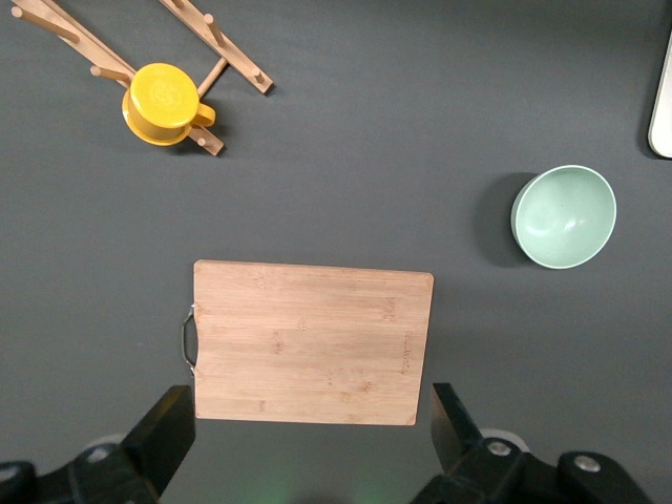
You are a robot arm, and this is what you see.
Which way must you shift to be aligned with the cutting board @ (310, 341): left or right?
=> Left
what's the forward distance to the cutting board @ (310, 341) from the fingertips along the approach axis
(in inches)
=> 16.1 inches
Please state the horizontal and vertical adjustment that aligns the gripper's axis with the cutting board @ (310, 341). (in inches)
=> 1.2 inches to the left, 3.8 inches down
